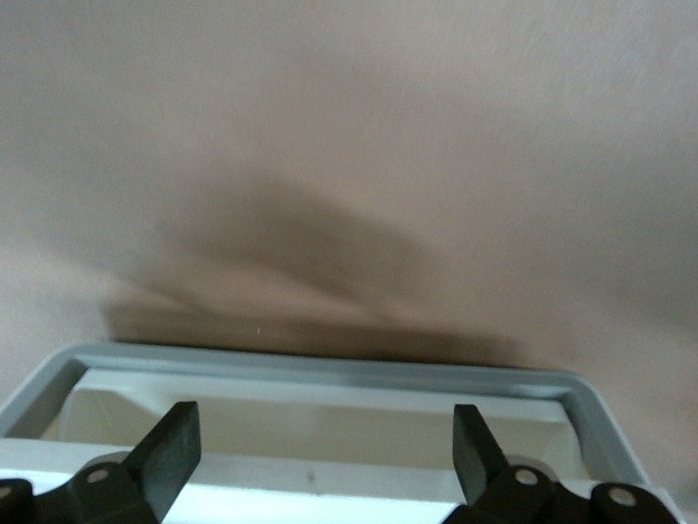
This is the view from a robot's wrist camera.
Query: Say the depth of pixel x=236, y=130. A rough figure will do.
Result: I'd say 18 cm.
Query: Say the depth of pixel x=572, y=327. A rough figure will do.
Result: I'd say 21 cm.
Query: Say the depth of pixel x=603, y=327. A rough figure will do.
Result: I'd say 21 cm.
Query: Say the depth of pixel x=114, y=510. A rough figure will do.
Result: I'd say 9 cm.
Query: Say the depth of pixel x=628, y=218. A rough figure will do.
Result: I'd say 18 cm.
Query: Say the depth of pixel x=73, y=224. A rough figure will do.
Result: I'd say 21 cm.
